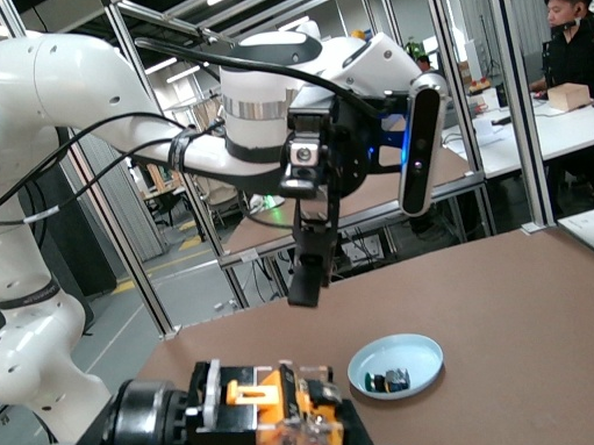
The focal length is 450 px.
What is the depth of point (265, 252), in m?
1.97
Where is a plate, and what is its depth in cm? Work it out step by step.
Location: (410, 351)
Opposite edges: (349, 366), (441, 366)
Size in pixels = 441 - 349 = 92 px
True size: about 17.7 cm
Depth = focal length * true size / size in pixels = 450 * 17.7 / 92 = 86.6 cm
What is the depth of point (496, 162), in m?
1.88
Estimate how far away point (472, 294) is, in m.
1.02
